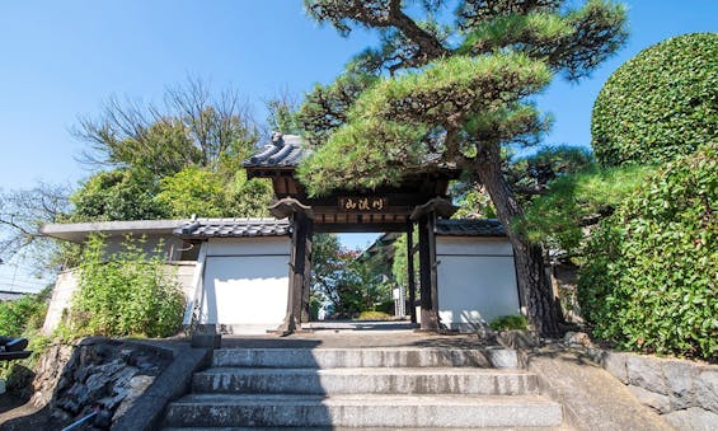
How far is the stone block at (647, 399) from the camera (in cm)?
290.2
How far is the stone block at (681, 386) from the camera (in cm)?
266.0
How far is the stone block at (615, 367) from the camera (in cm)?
331.3
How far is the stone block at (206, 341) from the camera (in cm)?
427.3
